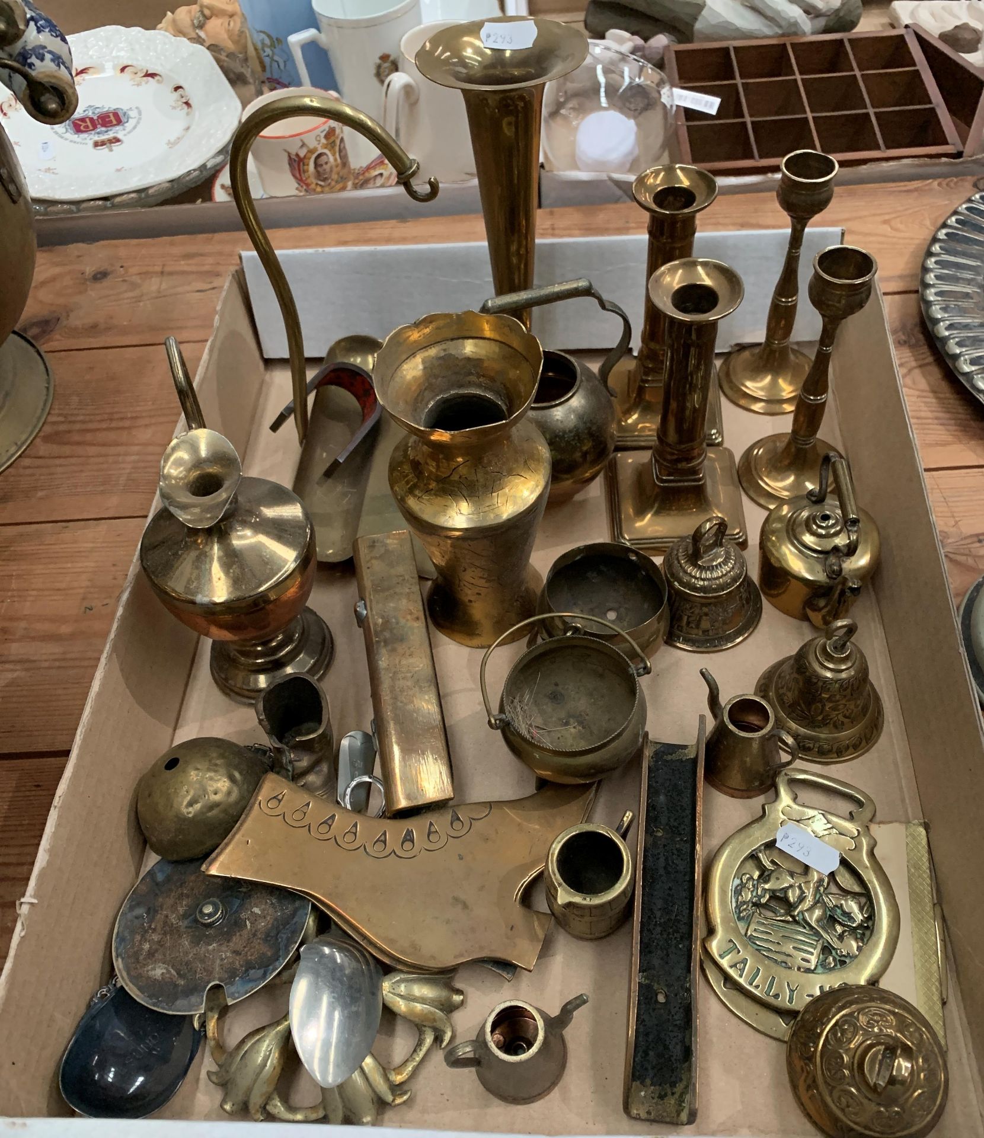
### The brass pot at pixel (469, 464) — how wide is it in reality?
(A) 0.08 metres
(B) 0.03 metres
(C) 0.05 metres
A

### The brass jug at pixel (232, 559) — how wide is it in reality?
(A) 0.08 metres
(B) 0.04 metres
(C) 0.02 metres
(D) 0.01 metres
A

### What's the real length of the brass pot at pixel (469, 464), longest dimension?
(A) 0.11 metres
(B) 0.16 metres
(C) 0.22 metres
B

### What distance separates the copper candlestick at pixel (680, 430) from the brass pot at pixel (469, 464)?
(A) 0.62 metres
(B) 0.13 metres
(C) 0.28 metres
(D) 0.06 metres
B

